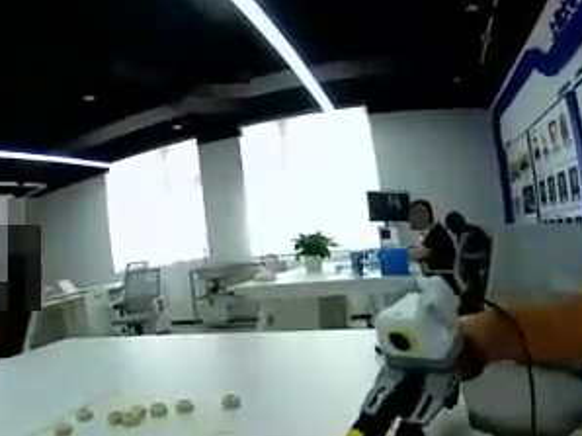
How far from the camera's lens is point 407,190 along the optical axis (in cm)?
479.1

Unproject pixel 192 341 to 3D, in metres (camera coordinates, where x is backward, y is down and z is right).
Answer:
(-0.988, 0.307, -0.248)

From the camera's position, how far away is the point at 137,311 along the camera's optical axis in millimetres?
4184

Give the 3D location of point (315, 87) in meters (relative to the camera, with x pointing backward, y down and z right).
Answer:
(-4.084, -1.349, 0.273)

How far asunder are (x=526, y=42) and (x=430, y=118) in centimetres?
192.6

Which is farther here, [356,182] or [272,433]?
[356,182]

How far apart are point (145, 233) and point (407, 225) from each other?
347.4cm

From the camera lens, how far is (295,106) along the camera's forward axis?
5144 mm

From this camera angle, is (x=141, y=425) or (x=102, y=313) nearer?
(x=141, y=425)

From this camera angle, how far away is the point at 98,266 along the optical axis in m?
5.623

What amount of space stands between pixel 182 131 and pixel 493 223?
4.114m

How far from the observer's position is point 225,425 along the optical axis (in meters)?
0.469

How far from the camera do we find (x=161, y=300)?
4.313 m

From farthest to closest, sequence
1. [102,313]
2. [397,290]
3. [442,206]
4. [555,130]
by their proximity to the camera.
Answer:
1. [442,206]
2. [102,313]
3. [555,130]
4. [397,290]

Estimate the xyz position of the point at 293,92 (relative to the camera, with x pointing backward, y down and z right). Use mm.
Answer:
(-4836, -1518, 69)

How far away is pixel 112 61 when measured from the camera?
11.166ft

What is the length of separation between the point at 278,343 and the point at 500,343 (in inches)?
22.84

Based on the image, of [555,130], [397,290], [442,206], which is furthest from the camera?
[442,206]

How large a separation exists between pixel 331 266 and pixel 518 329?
2951mm

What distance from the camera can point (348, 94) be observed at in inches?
196.84

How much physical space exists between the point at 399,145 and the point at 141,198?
353.7cm

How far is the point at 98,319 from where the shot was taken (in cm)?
397.2

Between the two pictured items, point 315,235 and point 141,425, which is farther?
point 315,235
